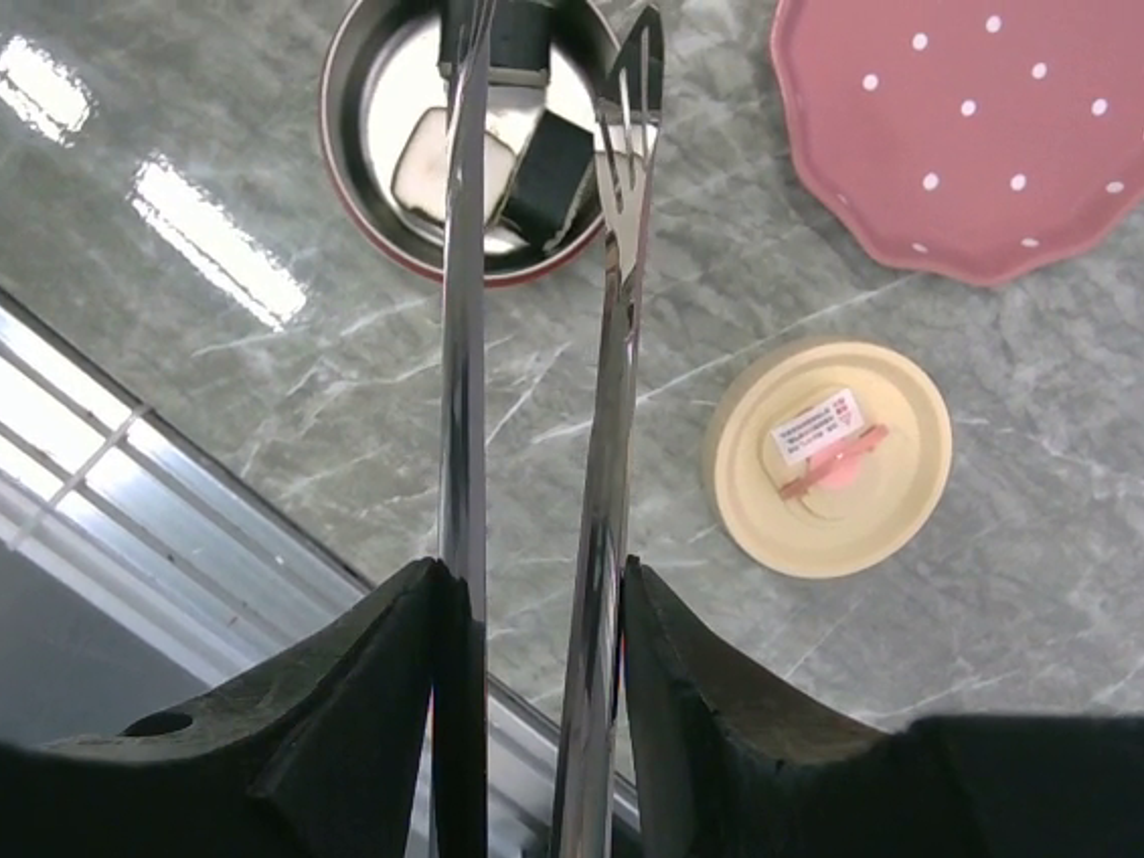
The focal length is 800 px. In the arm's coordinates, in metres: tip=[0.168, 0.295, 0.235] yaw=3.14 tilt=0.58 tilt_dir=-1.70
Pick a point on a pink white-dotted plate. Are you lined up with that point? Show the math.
Pink white-dotted plate: at (978, 136)
Going straight down, the gripper lands at: (509, 377)
Offset right in the image ≈ 0.205 m
Offset up in the image ≈ 0.102 m
Image right, in the arm's axes = (cos(yaw), sin(yaw)) = (cos(3.14), sin(3.14)) = (-1.000, 0.002)
Image up, in the arm's axes = (-sin(yaw), cos(yaw)) = (-0.002, -1.000)
Move = offset right × image right + offset up × image up = 0.205 × (-1.000, 0.002) + 0.102 × (-0.002, -1.000) = (-0.205, -0.102) m
Goal = tip + move = (0.168, 0.295) + (-0.205, -0.102) = (-0.037, 0.193) m
Distance to move = √((-0.205)² + (-0.102)²) = 0.229 m
Lined up (within 0.02 m)? 0.229 ≥ 0.02, so no
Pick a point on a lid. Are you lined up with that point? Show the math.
Lid: at (835, 425)
Going straight down, the gripper lands at: (509, 377)
Offset right in the image ≈ 0.148 m
Offset up in the image ≈ -0.023 m
Image right, in the arm's axes = (cos(yaw), sin(yaw)) = (cos(3.14), sin(3.14)) = (-1.000, 0.002)
Image up, in the arm's axes = (-sin(yaw), cos(yaw)) = (-0.002, -1.000)
Move = offset right × image right + offset up × image up = 0.148 × (-1.000, 0.002) + (-0.023) × (-0.002, -1.000) = (-0.148, 0.023) m
Goal = tip + move = (0.168, 0.295) + (-0.148, 0.023) = (0.020, 0.318) m
Distance to move = √((-0.148)² + 0.023²) = 0.150 m
Lined up (within 0.02 m)? 0.150 ≥ 0.02, so no
